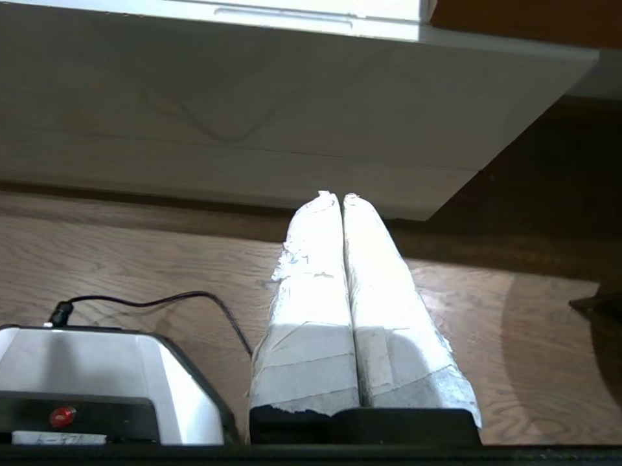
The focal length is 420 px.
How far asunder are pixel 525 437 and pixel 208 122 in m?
0.852

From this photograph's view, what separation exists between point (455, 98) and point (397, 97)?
0.059 metres

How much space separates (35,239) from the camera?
3.007ft

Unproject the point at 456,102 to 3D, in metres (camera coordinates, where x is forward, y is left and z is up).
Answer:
(0.439, -0.152, 0.137)

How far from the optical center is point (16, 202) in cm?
93.7

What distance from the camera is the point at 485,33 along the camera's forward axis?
35.6 centimetres

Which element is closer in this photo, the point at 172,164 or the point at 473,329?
the point at 172,164

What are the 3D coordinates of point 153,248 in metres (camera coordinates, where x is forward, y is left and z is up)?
(0.920, 0.349, -0.034)

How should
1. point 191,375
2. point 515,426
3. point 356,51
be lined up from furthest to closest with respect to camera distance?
point 515,426 → point 191,375 → point 356,51

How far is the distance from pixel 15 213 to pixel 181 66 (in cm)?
75.5

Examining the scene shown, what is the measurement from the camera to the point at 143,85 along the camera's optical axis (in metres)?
0.457

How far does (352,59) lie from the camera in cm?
38.7

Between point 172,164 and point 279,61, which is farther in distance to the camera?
point 172,164

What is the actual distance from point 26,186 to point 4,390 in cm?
52.4

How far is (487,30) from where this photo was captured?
0.352 m

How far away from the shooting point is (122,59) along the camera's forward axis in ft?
1.367

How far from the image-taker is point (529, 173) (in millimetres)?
989

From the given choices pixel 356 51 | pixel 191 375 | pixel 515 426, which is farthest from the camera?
pixel 515 426

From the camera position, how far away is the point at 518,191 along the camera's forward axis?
97.7 centimetres

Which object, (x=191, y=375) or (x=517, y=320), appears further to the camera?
(x=517, y=320)

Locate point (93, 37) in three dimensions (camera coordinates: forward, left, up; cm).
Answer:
(38.6, 20.4, 18.4)

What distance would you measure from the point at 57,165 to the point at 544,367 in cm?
102.9

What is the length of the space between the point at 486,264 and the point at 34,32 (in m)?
0.884
